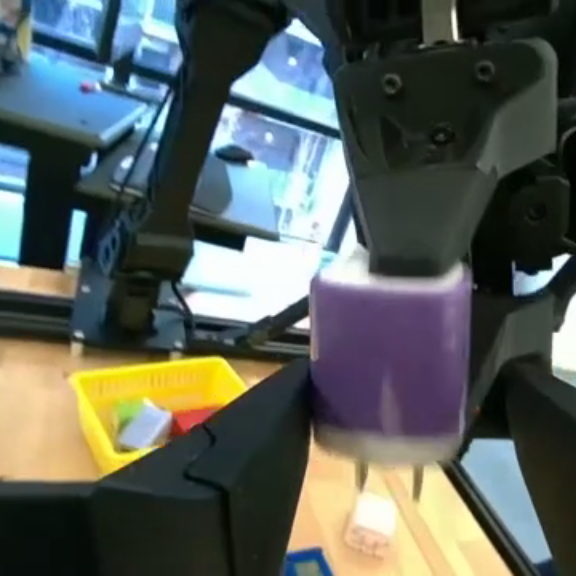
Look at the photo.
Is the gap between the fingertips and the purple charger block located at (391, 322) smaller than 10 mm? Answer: No.
